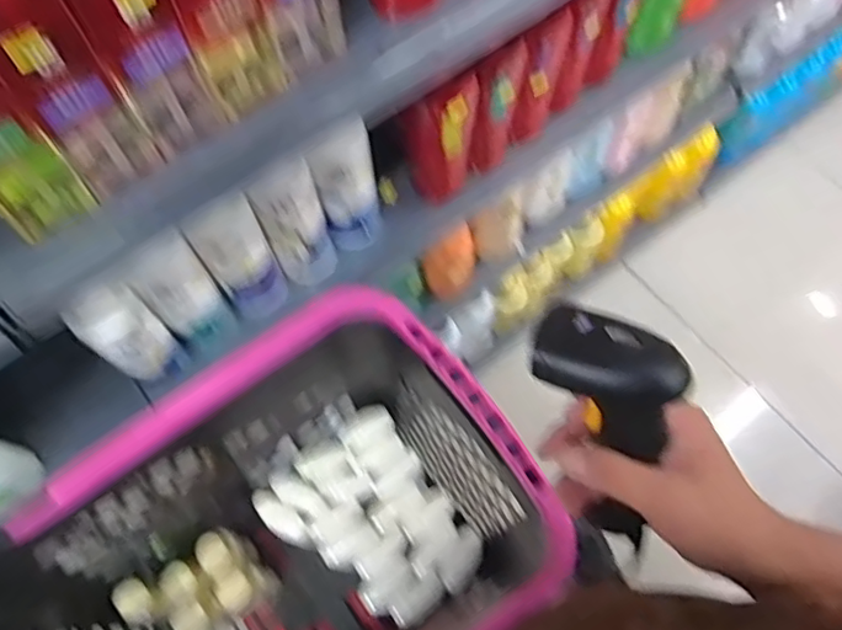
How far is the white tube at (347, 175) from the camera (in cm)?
82.8
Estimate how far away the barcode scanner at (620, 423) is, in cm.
43.5
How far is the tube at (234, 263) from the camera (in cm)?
79.4
